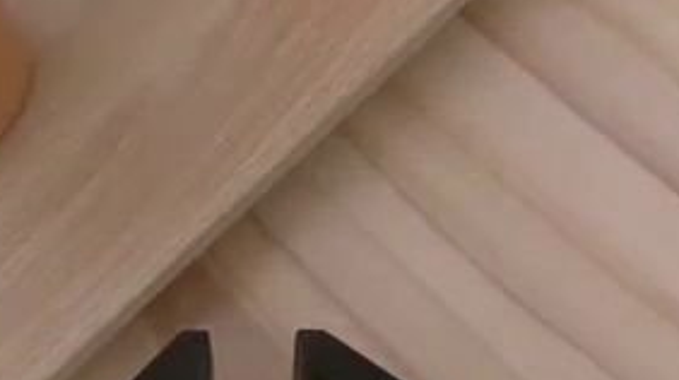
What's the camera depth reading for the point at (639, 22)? 26.3 centimeters
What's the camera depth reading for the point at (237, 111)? 22.5 centimeters
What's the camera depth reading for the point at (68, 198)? 22.1 centimeters
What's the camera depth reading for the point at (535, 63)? 26.2 centimeters
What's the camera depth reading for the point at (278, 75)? 22.7 centimeters
